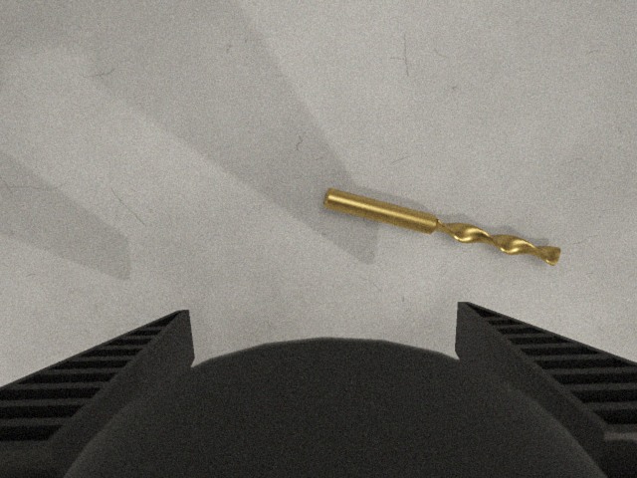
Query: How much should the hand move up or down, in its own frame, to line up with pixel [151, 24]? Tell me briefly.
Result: Should be 9.6 centimetres up.
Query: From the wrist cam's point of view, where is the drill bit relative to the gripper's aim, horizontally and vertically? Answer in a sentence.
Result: Translate 3.7 centimetres right and 3.3 centimetres up.
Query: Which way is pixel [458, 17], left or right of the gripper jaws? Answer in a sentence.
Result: The answer is right.
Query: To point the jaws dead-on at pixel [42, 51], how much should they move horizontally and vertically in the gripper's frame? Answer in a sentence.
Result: Slide 8.6 centimetres left and 8.8 centimetres up.
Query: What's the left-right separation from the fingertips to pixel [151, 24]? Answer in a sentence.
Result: I'd say 5.2 centimetres left.
